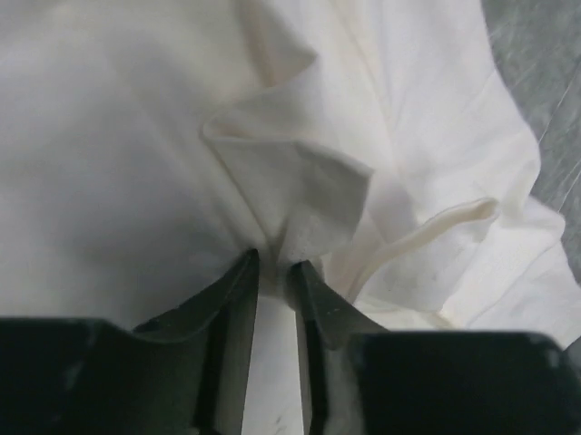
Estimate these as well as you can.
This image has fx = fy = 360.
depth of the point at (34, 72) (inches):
4
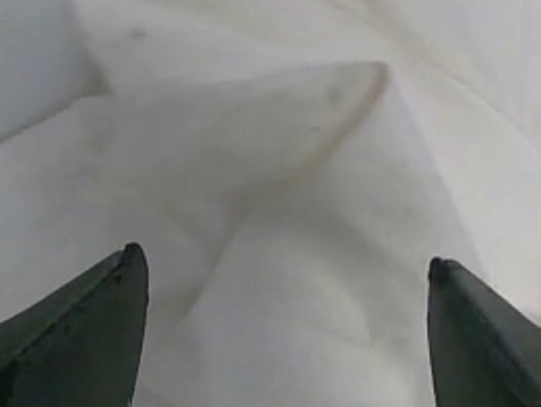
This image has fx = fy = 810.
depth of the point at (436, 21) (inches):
10
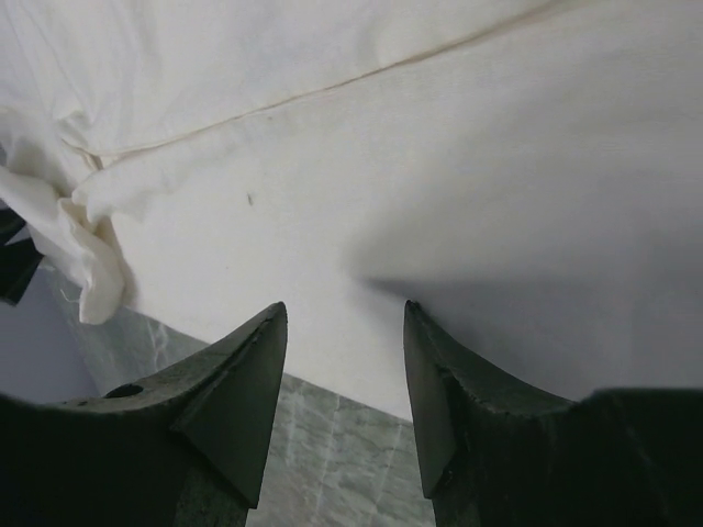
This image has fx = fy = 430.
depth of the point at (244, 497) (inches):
4
